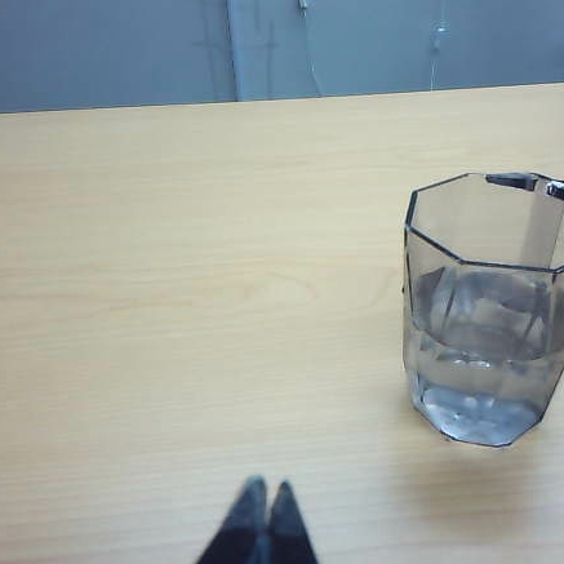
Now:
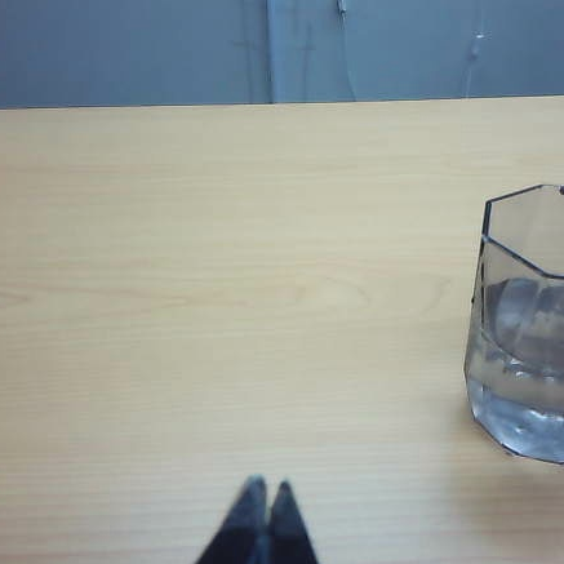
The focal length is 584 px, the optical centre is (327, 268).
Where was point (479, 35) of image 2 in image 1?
[440, 29]
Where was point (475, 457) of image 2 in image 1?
[416, 445]
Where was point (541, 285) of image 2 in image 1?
[463, 273]
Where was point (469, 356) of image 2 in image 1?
[406, 346]
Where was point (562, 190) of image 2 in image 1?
[488, 178]
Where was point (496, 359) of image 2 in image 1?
[429, 348]
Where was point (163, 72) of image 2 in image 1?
[124, 75]
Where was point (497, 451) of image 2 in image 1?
[436, 437]
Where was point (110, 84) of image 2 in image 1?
[71, 89]
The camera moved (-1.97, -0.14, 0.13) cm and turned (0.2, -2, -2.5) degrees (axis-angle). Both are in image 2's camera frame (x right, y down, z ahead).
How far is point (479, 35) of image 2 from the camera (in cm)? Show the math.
Match in image 1: (440, 29)
Lens distortion: small
With the camera's turn undone = (440, 29) rotated by (-0.2, 2, 2.5) degrees = (471, 35)
Parallax in x = 471 - 479 = -8 px, too small to triangulate
Depth: about 174.1 cm
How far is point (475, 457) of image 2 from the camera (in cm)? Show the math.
Match in image 1: (416, 445)
Lens distortion: small
With the camera's turn undone = (416, 445) rotated by (-0.2, 2, 2.5) degrees = (429, 452)
Parallax in x = 429 - 475 = -46 px
Pixels from centre = 429 - 327 = 102 px
Depth = (focal length * move right - pixels from centre * move ahead) / parallax = (584 * (-1.97) - 102 * 0.13) / (-46) = (-1150.48 - 13.26) / (-46) = -1163.74 / (-46) = 25.3 cm
